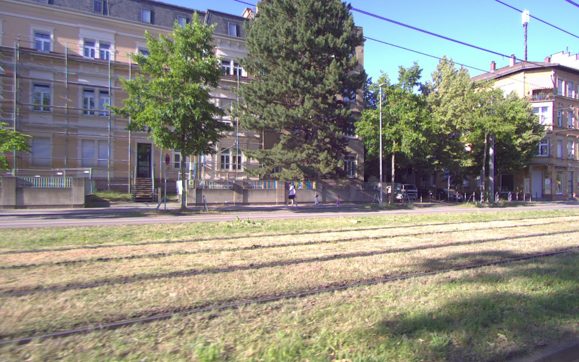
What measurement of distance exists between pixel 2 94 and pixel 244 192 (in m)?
20.6

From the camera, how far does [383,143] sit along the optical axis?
2574 centimetres

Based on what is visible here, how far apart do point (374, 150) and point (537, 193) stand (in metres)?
27.4

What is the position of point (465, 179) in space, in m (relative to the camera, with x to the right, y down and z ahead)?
(26.13, -0.19, 49.45)

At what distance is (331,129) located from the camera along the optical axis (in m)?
27.0

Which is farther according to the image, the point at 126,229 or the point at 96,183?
the point at 96,183

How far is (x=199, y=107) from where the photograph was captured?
53.7 ft

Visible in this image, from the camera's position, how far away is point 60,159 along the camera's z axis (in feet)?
91.9

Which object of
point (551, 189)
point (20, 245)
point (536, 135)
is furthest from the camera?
point (551, 189)

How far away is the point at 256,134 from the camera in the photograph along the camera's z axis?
34079 mm

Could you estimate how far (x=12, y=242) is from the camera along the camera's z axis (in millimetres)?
7365

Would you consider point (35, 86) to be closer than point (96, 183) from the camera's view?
No

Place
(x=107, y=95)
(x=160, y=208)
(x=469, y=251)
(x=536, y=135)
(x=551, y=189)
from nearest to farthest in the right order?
(x=469, y=251) < (x=160, y=208) < (x=107, y=95) < (x=536, y=135) < (x=551, y=189)

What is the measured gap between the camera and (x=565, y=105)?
1676 inches

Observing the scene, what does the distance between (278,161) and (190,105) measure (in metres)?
15.5

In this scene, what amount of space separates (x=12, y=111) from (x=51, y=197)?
11.8m

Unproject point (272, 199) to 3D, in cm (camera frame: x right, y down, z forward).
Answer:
(-135, 141, 2614)

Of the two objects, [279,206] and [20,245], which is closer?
[20,245]

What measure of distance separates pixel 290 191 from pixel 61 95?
2094 centimetres

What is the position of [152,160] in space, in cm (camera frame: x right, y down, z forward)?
(-1264, -184, 3090)

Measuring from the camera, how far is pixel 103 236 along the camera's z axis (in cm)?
815

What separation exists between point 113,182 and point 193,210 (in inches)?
576

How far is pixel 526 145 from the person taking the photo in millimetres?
39547
